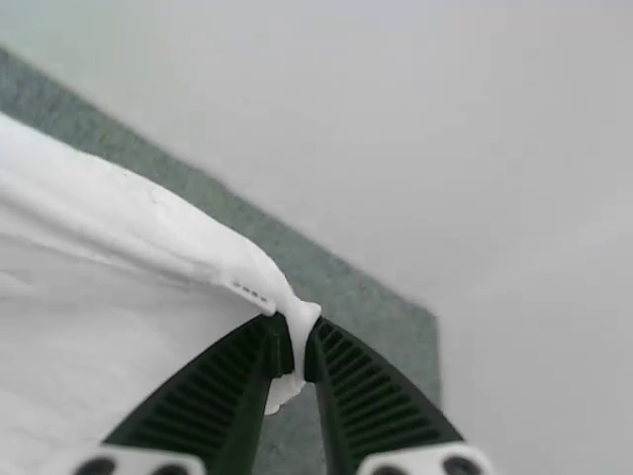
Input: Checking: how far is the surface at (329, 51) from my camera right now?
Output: about 0.392 m
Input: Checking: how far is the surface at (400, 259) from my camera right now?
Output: about 0.594 m
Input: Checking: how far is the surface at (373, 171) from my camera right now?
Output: about 0.489 m
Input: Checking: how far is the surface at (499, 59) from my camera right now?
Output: about 0.377 m
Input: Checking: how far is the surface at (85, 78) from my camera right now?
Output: about 0.437 m
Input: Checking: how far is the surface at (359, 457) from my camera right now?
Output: about 0.080 m
